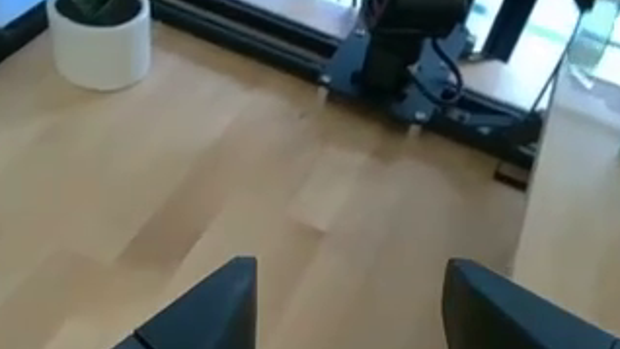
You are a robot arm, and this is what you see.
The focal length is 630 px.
How far does the camera sit from the point at (509, 149)? Somewhere near 669mm.
Looking at this photo, would you say the point at (82, 344) is nearer to the camera than the point at (480, 203)? yep
How far back from the lens is the point at (416, 260)? Estimated at 564mm.
depth from camera for the point at (365, 88) Maybe 686mm.
Compute the depth of the point at (334, 153) in camera coordinates. That's 644mm.
